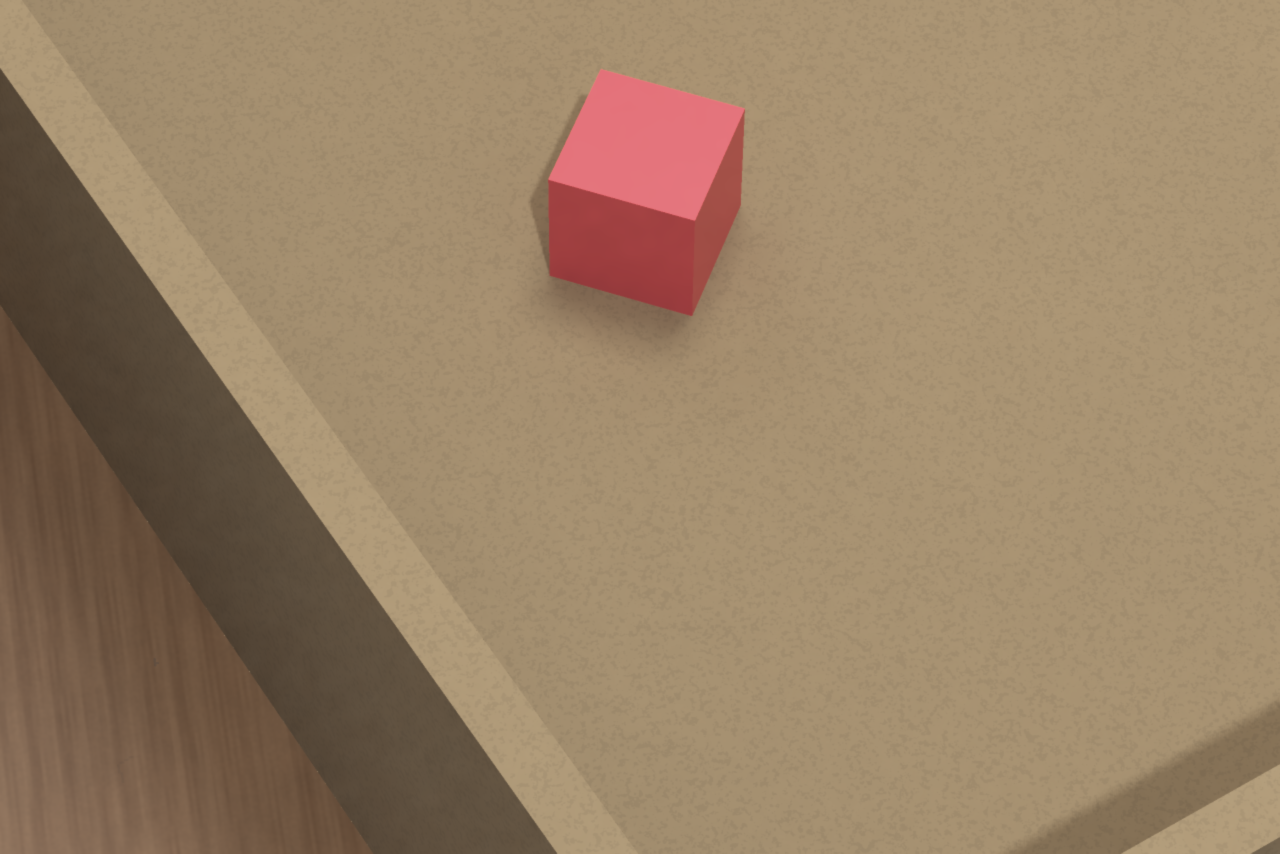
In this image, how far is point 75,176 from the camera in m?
0.590

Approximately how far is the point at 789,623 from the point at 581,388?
5.4 centimetres

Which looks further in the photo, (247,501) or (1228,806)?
(247,501)

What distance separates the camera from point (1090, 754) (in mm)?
620

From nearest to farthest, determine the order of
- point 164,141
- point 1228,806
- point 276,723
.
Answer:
point 1228,806 → point 276,723 → point 164,141

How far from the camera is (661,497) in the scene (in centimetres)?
64.6

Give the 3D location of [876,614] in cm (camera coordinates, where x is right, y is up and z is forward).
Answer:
(3.5, -2.8, 63.4)

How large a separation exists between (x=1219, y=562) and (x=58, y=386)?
0.593 feet

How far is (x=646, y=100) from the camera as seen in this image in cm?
66.2

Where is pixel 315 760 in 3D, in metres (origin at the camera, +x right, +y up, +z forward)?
(-0.047, -0.049, 0.618)

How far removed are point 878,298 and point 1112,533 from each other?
0.056 meters

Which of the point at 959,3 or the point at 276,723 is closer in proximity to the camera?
the point at 276,723

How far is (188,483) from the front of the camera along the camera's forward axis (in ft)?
2.007

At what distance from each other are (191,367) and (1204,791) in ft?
0.524

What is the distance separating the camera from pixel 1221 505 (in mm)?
646

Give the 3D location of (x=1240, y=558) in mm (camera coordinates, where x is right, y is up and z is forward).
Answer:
(91, -20, 640)

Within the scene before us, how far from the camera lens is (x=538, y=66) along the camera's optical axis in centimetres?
69.7

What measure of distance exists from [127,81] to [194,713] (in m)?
0.122

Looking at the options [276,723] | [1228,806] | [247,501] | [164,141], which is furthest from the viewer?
[164,141]

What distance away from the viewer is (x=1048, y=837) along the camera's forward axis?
0.611 metres

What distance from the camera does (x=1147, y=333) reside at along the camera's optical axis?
26.20 inches

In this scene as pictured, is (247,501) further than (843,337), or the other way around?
(843,337)

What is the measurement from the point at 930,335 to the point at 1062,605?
2.12 inches
